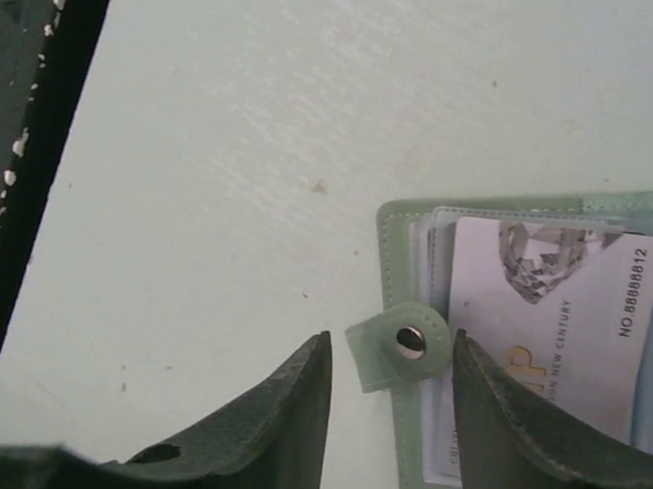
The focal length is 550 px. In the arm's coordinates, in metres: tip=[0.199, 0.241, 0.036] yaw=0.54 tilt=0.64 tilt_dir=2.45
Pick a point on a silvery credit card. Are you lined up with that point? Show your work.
Silvery credit card: at (554, 284)
Where the gripper would land if lowered straight down: (406, 320)
Gap right in the picture: about 0.043 m
Gap up in the picture: about 0.015 m
Picture right, in the arm's axes = (cos(yaw), sin(yaw)) = (cos(0.54), sin(0.54)) = (0.858, 0.514)
Picture up, in the arm's axes = (-sin(yaw), cos(yaw)) = (-0.514, 0.858)
Move = gap right * picture right + gap up * picture up = 0.043 * (0.858, 0.514) + 0.015 * (-0.514, 0.858) = (0.029, 0.035) m
Target = tip + move = (0.199, 0.241) + (0.029, 0.035) = (0.228, 0.276) m
Distance to move = sqrt(0.029^2 + 0.035^2) = 0.045 m
Lined up (within 0.02 m)? 0.045 >= 0.02, so no
